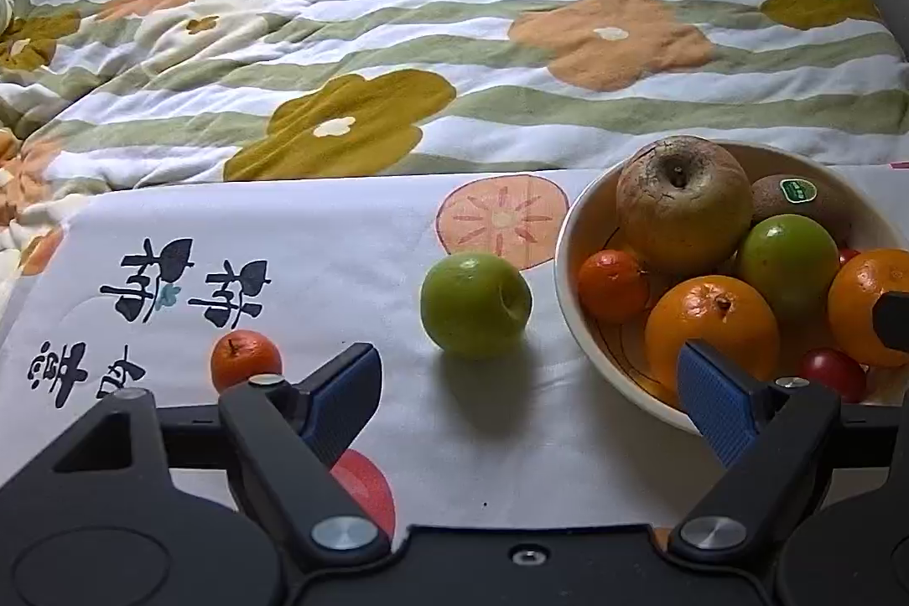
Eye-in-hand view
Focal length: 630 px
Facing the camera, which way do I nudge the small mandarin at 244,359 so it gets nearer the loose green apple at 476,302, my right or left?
Left.

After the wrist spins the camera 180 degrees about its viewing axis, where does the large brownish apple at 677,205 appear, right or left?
Left.

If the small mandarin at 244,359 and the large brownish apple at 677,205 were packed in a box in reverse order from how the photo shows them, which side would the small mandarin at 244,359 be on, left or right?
Right.

